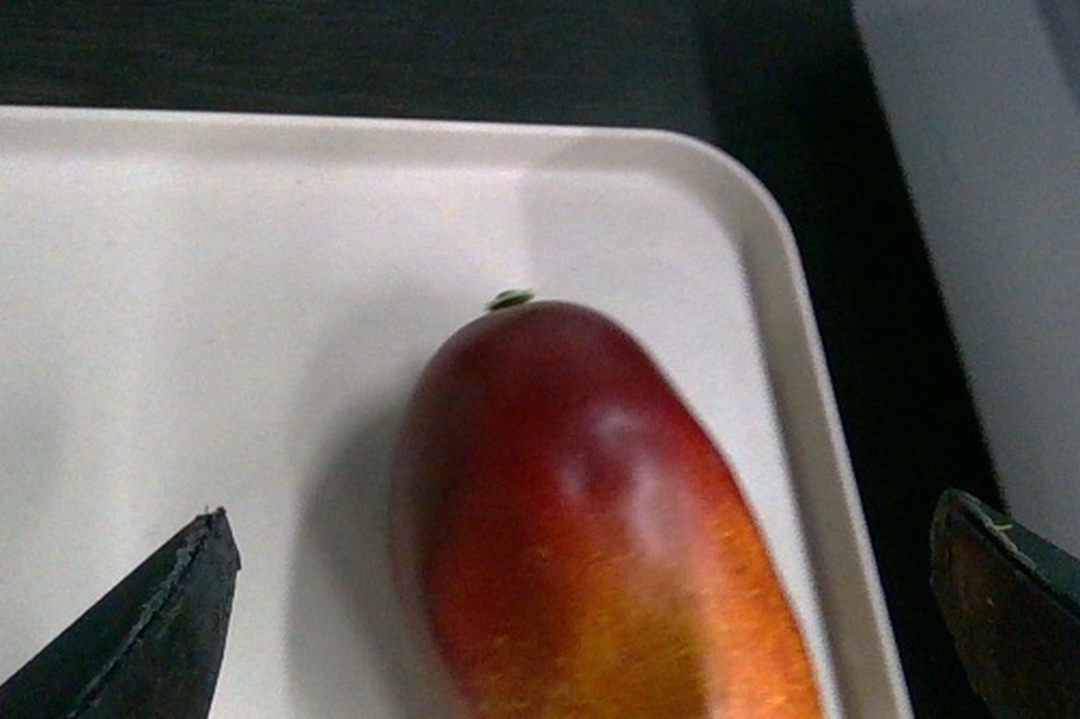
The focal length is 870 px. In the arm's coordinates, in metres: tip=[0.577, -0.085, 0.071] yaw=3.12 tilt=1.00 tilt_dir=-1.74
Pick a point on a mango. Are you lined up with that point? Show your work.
Mango: pixel (601, 569)
Where the gripper would land if it went straight down: (524, 569)
Offset right in the picture ≈ 0.011 m
Offset up in the picture ≈ -0.001 m
Picture right, in the arm's axes = (cos(yaw), sin(yaw)) = (cos(3.12), sin(3.12)) = (-1.000, 0.022)
Picture up, in the arm's axes = (-sin(yaw), cos(yaw)) = (-0.022, -1.000)
Move = offset right * picture right + offset up * picture up = 0.011 * (-1.000, 0.022) + (-0.001) * (-0.022, -1.000) = (-0.011, 0.001) m
Goal = tip + move = (0.577, -0.085) + (-0.011, 0.001) = (0.566, -0.084) m
Length of the move = sqrt((-0.011)^2 + 0.001^2) = 0.011 m
Lined up (within 0.02 m)? 0.011 < 0.02, so yes
